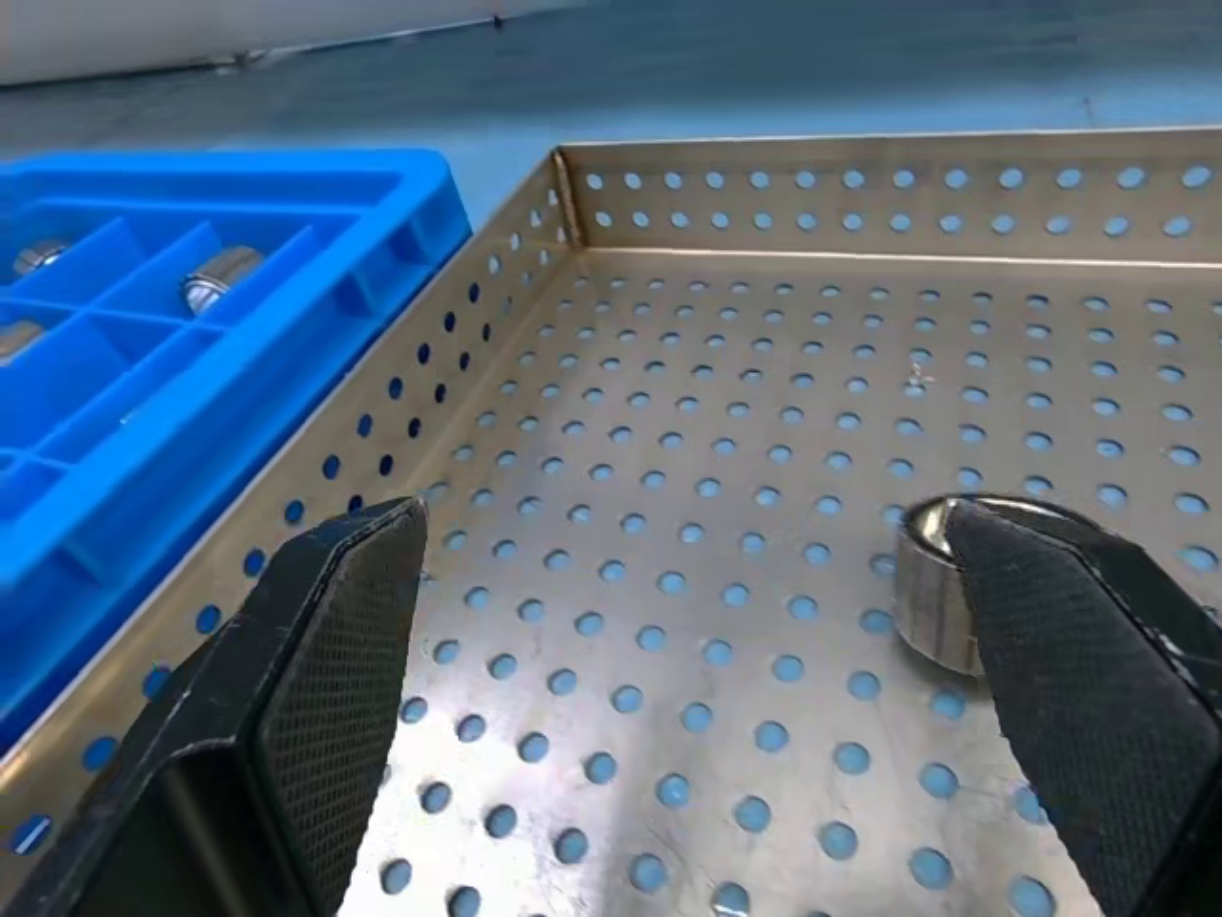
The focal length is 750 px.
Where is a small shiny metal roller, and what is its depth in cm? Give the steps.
Position in the image: (231, 266)
Endpoints: (186, 301), (249, 249)
Apparent size = √((249 − 186)² + (301 − 249)²) = 82 px
Real size ≈ 2.7 cm
Distance = focal length × real size / apparent size = 750 × 2.7 / 82 = 24.7 cm
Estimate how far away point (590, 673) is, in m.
0.156
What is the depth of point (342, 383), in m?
0.179
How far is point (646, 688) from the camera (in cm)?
15.1
